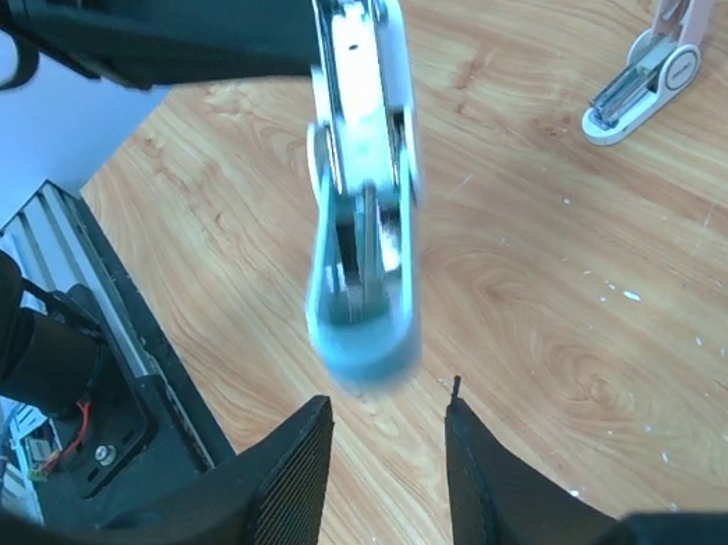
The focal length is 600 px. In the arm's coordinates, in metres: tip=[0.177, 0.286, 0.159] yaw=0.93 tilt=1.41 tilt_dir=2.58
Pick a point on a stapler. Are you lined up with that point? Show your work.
Stapler: pixel (661, 70)
Where the gripper would land, going straight down: (387, 409)
Offset right in the image ≈ 0.092 m
Offset up in the image ≈ 0.213 m
Image right, in the arm's axes = (cos(yaw), sin(yaw)) = (cos(0.93), sin(0.93)) = (0.598, 0.802)
Image up, in the arm's axes = (-sin(yaw), cos(yaw)) = (-0.802, 0.598)
Move = offset right × image right + offset up × image up = 0.092 × (0.598, 0.802) + 0.213 × (-0.802, 0.598) = (-0.116, 0.201) m
Goal = tip + move = (0.177, 0.286) + (-0.116, 0.201) = (0.061, 0.487) m
Length of the move = √((-0.116)² + 0.201²) = 0.232 m
Lined up (within 0.02 m)? 0.232 ≥ 0.02, so no
